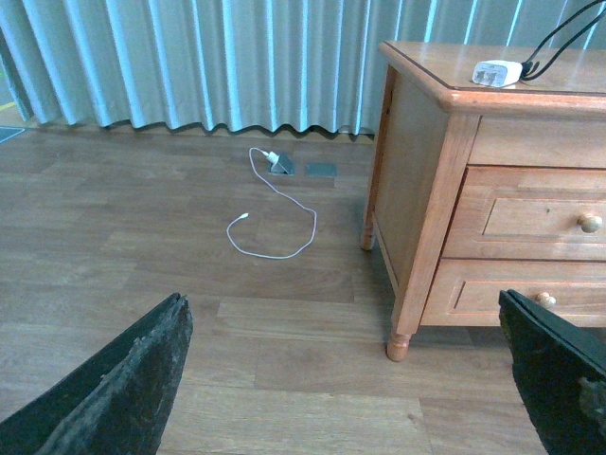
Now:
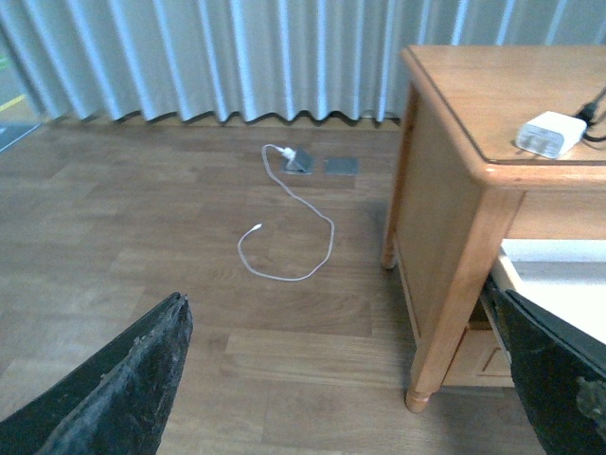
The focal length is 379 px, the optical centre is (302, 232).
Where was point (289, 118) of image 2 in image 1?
[272, 129]
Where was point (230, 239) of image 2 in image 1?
[219, 225]
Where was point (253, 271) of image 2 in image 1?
[241, 251]
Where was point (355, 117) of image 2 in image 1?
[333, 130]
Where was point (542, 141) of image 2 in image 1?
[491, 75]
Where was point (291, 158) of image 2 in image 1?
[275, 162]
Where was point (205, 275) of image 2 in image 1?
[196, 254]
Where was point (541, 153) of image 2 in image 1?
[490, 84]
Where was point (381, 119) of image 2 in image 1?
[357, 133]
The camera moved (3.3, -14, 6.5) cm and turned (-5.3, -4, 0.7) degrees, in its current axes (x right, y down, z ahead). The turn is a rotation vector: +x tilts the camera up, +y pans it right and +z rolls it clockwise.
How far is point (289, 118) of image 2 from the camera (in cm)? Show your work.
Match in image 1: (272, 129)
Lens distortion: small
Without the rotation = (272, 129) rotated by (5.3, 4, -0.7) degrees = (297, 91)
Parallax in y = 91 − 118 = -27 px
Pixels from centre = 91 − 232 = -141 px
Depth = (focal length × move down − pixels from centre × move ahead) / parallax = (379 × (-14) − (-141) × 6.5) / (-27) = (-5306 − (-916.5)) / (-27) = -4389.5 / (-27) = 162.6 cm
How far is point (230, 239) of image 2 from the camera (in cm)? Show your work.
Match in image 1: (219, 225)
Lens distortion: small
Without the rotation = (219, 225) rotated by (5.3, 4, -0.7) degrees = (246, 191)
Parallax in y = 191 − 239 = -48 px
Pixels from centre = 191 − 232 = -41 px
Depth = (focal length × move down − pixels from centre × move ahead) / parallax = (379 × (-14) − (-41) × 6.5) / (-48) = (-5306 − (-266.5)) / (-48) = -5039.5 / (-48) = 105.0 cm
